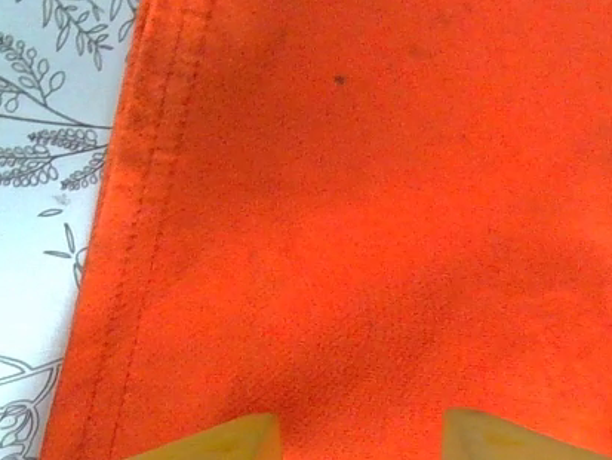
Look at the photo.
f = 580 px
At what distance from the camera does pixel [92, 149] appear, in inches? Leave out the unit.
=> 5.9
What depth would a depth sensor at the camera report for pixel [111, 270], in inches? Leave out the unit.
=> 6.0
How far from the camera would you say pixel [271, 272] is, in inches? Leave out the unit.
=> 6.6
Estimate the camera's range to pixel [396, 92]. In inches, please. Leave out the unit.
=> 6.8
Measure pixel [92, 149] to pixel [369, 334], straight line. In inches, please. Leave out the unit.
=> 3.7
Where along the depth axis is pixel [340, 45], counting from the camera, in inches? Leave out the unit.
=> 6.5
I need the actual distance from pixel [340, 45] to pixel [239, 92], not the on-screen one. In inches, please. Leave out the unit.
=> 1.3
